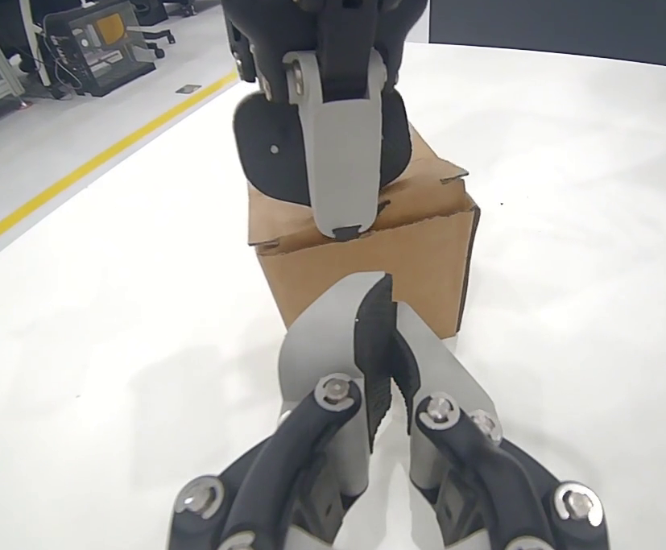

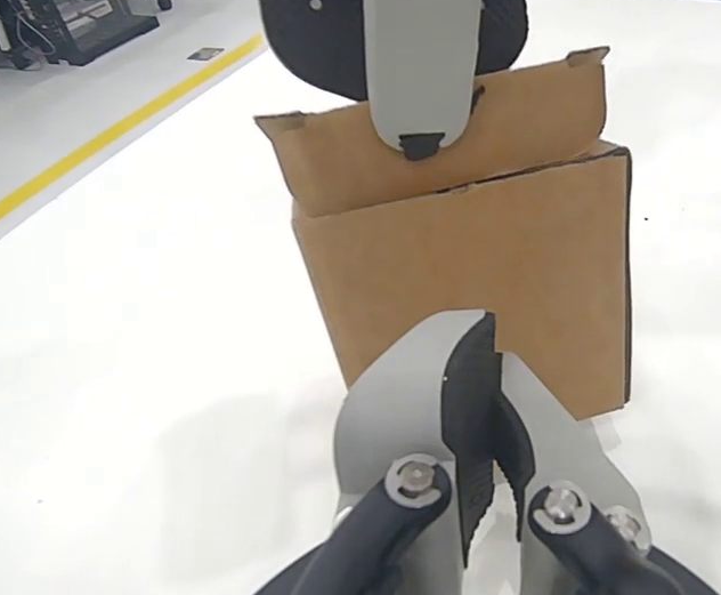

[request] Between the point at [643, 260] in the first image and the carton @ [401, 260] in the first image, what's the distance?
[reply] 0.170 metres
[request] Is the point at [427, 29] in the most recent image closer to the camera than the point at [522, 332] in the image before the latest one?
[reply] yes
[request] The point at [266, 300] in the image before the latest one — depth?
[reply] 0.241 metres
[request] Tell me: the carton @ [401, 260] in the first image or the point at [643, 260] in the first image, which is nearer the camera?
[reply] the carton @ [401, 260] in the first image
